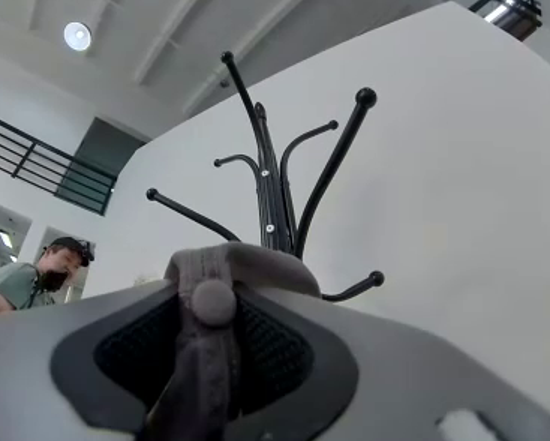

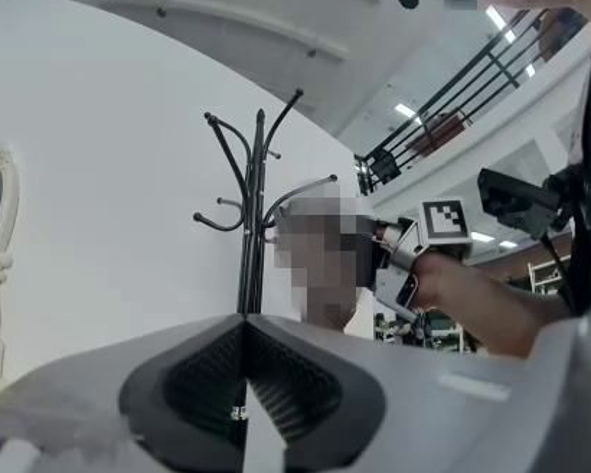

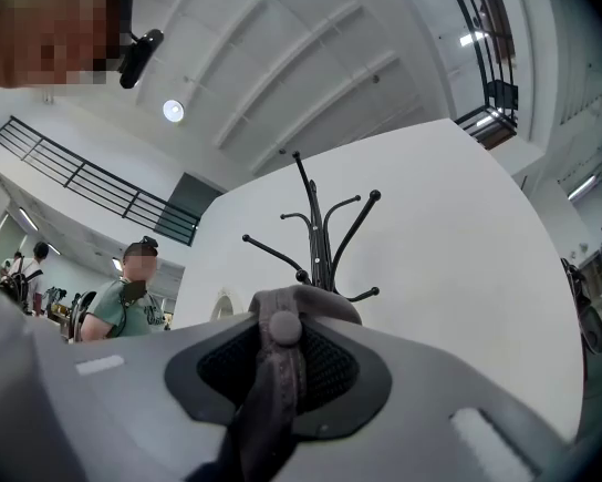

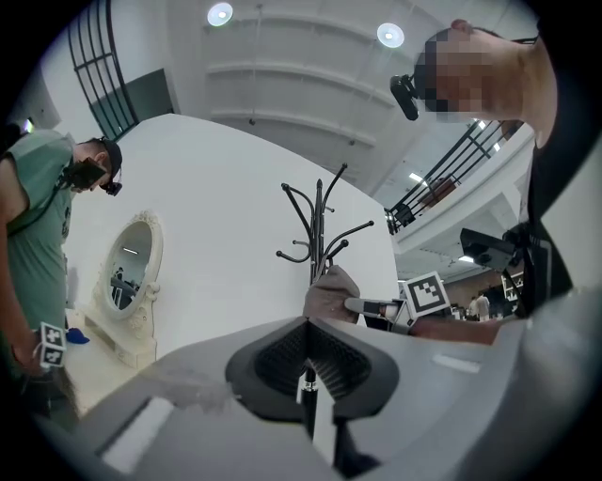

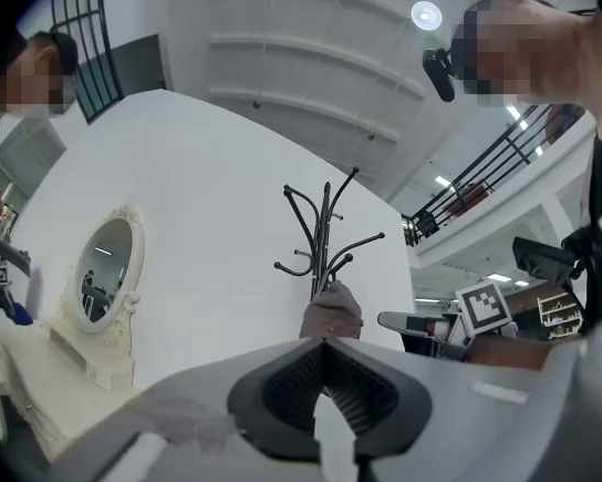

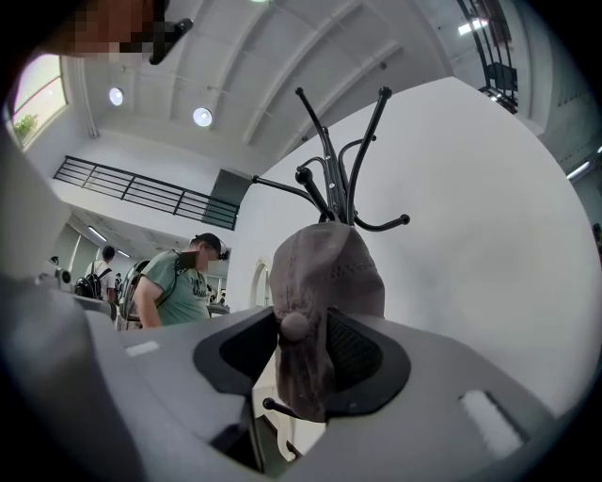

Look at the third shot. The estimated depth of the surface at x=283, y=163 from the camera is 5.0 m.
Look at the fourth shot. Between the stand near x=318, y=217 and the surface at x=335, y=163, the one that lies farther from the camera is the surface at x=335, y=163.
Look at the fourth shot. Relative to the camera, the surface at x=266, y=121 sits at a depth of 3.5 m.
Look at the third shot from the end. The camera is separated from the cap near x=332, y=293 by 0.3 m.
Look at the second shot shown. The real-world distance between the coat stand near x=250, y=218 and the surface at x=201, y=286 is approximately 0.3 m.
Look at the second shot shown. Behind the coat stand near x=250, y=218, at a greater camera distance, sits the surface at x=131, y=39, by 0.3 m.
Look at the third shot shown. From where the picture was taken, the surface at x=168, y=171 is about 3.4 m away.
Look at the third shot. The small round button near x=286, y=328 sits 0.1 m from the camera.
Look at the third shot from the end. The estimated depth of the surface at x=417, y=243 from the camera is 2.5 m.
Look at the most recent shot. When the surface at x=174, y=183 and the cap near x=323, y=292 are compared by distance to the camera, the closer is the cap near x=323, y=292.
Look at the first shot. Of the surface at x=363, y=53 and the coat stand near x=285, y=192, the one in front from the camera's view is the coat stand near x=285, y=192.
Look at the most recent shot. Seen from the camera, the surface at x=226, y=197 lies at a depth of 3.9 m.
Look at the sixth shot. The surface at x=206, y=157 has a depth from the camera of 3.7 m.
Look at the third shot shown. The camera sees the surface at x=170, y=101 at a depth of 2.3 m.
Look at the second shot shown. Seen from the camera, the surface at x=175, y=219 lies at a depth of 0.6 m.
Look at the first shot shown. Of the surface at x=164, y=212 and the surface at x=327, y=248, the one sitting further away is the surface at x=164, y=212.
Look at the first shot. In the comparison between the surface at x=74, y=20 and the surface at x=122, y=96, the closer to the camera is the surface at x=74, y=20.
